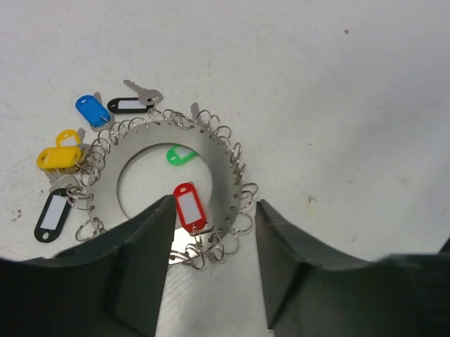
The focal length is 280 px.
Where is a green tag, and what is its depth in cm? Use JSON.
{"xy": [181, 154], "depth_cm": 27.4}
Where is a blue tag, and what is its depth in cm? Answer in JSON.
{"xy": [93, 110], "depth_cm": 28.8}
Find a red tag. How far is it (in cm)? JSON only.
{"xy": [190, 207], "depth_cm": 24.7}
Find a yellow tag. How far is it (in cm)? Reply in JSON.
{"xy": [60, 156], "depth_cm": 25.3}
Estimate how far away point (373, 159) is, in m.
0.282
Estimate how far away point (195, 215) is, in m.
0.244
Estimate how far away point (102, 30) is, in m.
0.355
